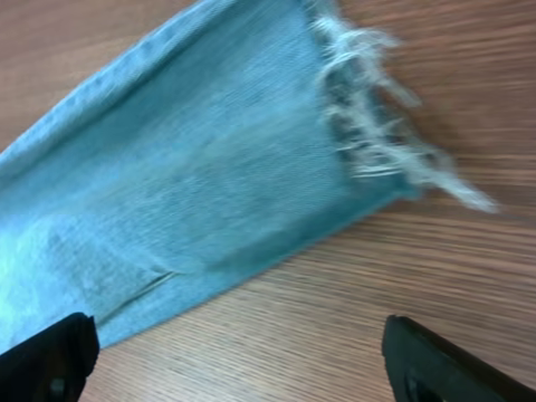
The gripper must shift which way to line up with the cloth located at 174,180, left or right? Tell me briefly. Relative to the end effector, the cloth located at 174,180 falls on the left.
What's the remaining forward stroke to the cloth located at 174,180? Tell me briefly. The along-axis distance from the fingertips to the cloth located at 174,180 works out to 4.3in.
